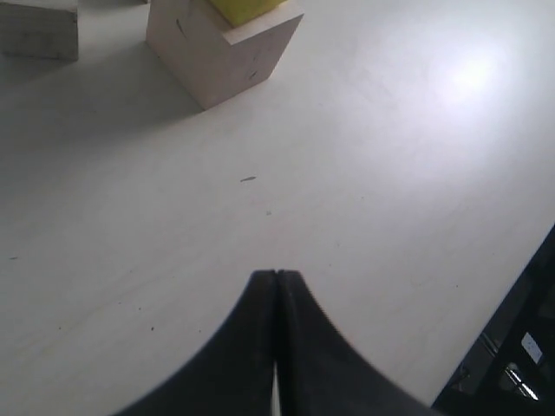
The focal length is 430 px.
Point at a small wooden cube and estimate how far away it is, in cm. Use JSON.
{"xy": [218, 60], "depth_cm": 30.4}
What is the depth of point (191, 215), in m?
0.310
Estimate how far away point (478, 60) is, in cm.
53.4
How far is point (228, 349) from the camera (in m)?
0.077
